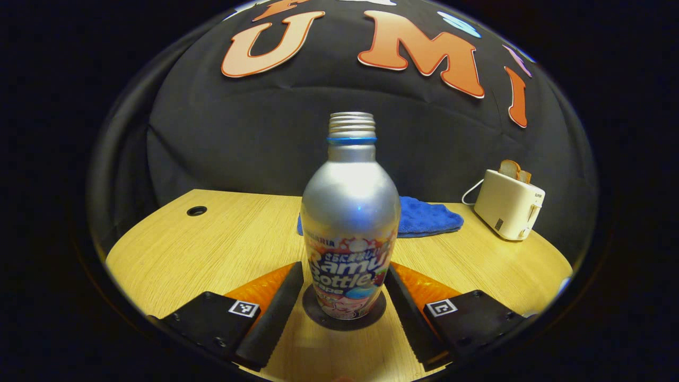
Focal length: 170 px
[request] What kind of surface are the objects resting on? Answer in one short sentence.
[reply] They are resting on a light wooden table.
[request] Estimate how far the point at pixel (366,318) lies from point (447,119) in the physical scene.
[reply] Approx. 19.0 inches
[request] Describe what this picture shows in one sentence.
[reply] A silver bottle without a cap stands between the gripper's jaws on a wooden table, with a blue cloth and a white toaster behind it and large letters on a dark backdrop.
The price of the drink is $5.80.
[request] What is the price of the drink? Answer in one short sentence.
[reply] The drink costs $5.80.
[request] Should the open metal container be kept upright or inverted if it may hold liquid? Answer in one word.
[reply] Upright
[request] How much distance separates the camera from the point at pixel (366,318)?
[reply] Approx. 4.8 inches
